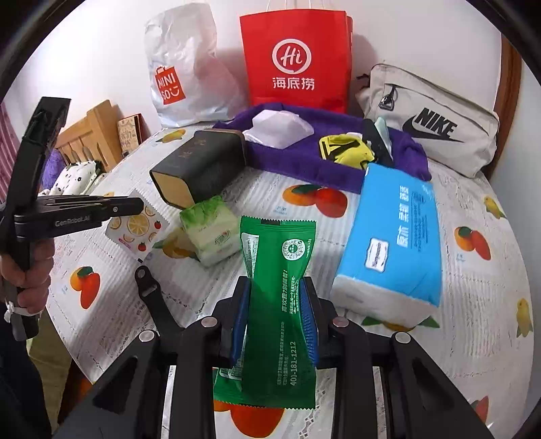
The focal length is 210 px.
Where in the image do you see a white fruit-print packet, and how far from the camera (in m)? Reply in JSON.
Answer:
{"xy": [136, 228], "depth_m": 0.193}

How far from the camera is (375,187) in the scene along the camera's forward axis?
0.616 ft

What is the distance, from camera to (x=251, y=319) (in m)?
0.11

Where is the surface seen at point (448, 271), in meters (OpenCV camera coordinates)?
(0.204, 0.049, 0.178)

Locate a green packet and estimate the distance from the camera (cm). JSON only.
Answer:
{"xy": [278, 303], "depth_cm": 11.6}

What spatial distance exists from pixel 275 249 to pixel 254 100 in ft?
1.48

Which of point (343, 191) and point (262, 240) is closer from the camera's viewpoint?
point (262, 240)

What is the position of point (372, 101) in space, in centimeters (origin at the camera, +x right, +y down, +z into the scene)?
(21.3, -28.1, 35.5)

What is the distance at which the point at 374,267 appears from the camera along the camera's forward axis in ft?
0.44

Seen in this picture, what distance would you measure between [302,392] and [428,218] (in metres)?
0.18

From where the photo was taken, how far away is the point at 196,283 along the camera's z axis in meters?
0.19

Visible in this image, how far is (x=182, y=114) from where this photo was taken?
42.4 cm

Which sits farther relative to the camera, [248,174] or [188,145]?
[248,174]

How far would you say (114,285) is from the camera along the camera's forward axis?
190mm

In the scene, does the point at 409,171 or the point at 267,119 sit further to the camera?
the point at 267,119

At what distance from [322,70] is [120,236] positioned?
44.9 cm

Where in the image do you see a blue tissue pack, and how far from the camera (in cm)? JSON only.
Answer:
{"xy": [393, 233], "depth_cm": 14.8}

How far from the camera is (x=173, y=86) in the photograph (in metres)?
0.35

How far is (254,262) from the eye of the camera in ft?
0.44

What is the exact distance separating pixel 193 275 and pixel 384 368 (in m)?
0.19
